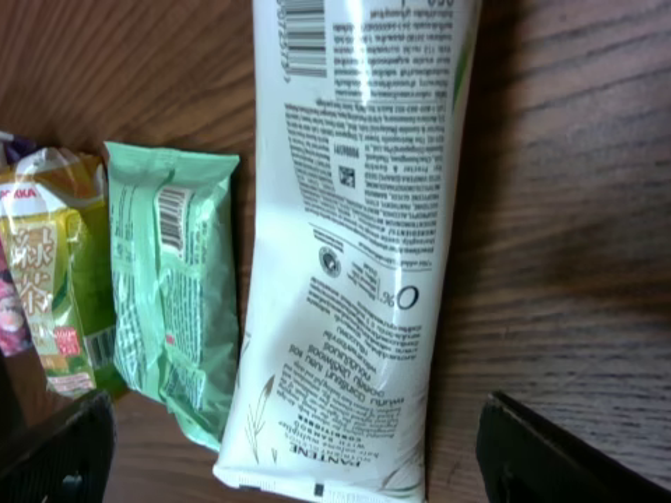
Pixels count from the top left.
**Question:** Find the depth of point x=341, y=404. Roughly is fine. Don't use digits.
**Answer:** thirteen centimetres

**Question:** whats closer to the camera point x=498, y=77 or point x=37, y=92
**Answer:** point x=498, y=77

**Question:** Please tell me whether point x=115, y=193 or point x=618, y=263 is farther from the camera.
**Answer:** point x=115, y=193

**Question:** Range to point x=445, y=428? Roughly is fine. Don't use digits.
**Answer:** fifteen centimetres

